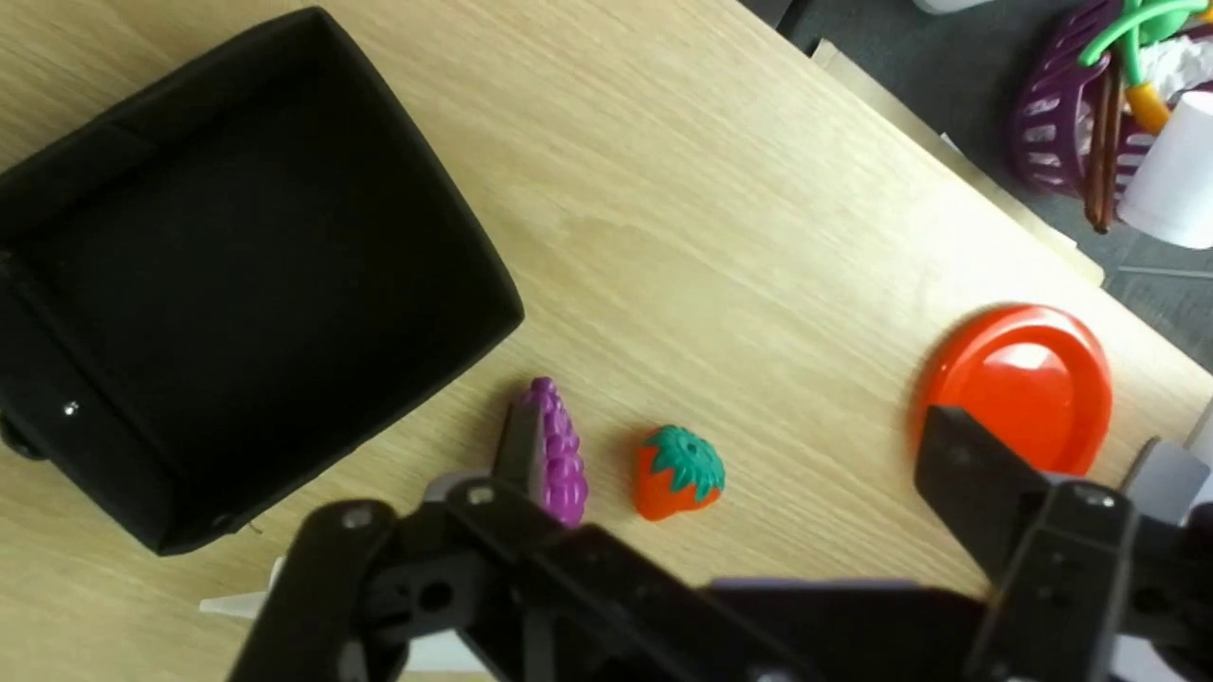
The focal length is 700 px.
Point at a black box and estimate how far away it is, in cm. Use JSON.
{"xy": [218, 266], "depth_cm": 29.6}
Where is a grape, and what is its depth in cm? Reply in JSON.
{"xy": [567, 475], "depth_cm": 31.7}
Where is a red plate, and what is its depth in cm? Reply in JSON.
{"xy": [1028, 388], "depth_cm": 42.2}
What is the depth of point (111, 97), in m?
0.276
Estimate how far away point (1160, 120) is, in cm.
49.6
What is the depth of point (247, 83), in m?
0.267
